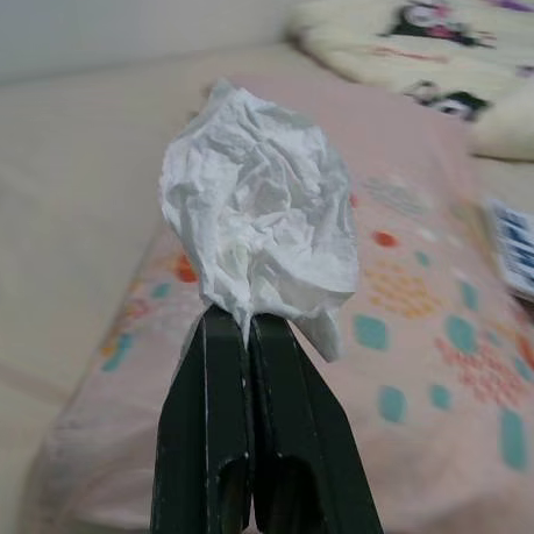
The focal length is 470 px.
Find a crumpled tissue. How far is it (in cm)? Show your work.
Location: (262, 213)
Edge pixels: (160, 185), (356, 246)
Span in pixels = √((356 − 160)² + (246 − 185)²) = 205 px
True span ≈ 5.3 cm
Depth = focal length × true span ÷ span in pixels = 470 × 5.3 ÷ 205 = 12.2 cm
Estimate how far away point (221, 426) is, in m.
0.069
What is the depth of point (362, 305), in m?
0.349
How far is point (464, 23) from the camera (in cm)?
98.9
